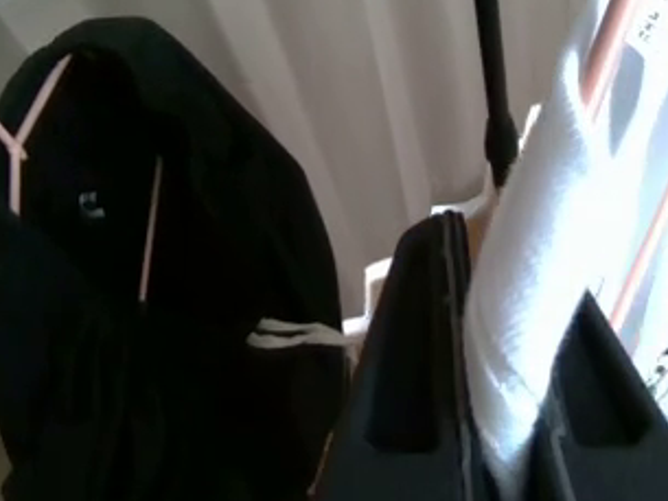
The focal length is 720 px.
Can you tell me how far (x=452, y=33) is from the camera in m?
1.067

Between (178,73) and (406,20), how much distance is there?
1.823 feet

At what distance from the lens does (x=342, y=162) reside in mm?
1089

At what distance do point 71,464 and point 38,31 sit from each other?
518 mm

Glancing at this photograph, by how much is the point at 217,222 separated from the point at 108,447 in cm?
19.6

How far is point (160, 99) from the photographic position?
0.467 m

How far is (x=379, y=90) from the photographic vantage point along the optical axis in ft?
3.429

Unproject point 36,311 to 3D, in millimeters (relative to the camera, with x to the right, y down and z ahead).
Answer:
(-130, 27, 331)

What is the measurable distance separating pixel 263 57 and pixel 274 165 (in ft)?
1.035

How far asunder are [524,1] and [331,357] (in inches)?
29.97

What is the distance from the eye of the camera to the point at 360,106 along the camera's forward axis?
1.038 metres

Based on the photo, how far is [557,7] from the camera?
1.155m

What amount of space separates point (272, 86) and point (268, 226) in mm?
404

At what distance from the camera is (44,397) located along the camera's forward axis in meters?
0.324

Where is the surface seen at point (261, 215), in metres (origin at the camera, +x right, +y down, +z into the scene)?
(-0.055, -0.027, 0.562)

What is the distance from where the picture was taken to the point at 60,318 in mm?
340

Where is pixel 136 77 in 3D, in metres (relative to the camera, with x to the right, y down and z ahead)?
(-0.118, -0.104, 0.449)

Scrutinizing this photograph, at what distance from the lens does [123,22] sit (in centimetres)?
49.1
